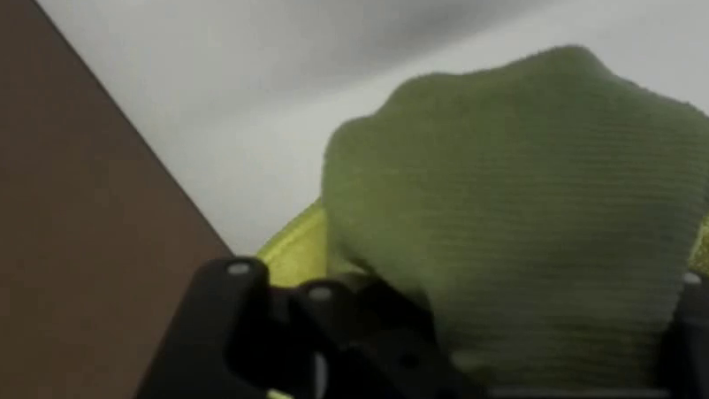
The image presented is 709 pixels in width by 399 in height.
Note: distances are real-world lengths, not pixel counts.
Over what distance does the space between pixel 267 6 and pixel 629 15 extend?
20.0 centimetres

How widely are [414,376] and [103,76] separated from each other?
1.201 feet

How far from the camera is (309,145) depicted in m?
0.404

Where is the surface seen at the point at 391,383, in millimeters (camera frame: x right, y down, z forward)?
(5, 25, 89)

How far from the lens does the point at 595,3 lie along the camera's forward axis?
34.0 centimetres

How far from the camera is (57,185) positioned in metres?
0.339

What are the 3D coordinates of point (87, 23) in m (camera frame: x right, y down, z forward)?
(-0.159, -0.105, 0.387)

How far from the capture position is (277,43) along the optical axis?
1.231ft

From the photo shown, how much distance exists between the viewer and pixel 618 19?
0.342m

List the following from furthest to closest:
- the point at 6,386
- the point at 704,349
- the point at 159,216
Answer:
the point at 159,216
the point at 6,386
the point at 704,349

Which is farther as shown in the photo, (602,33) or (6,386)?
(602,33)

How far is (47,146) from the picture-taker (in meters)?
0.345

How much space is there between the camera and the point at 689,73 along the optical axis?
0.350 metres

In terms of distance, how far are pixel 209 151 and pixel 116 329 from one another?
129mm

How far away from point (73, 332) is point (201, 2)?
0.620 feet

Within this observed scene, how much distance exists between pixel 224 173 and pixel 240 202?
0.022m

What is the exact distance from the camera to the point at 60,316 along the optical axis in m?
0.308

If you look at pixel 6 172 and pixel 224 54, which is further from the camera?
pixel 224 54

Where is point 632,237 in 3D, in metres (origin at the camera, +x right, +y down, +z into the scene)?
(0.052, 0.007, 0.120)

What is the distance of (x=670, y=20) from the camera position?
33.7cm

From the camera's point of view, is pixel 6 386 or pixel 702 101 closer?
pixel 6 386

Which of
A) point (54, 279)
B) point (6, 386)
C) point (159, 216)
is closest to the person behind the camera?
point (6, 386)

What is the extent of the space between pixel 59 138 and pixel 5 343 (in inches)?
4.77
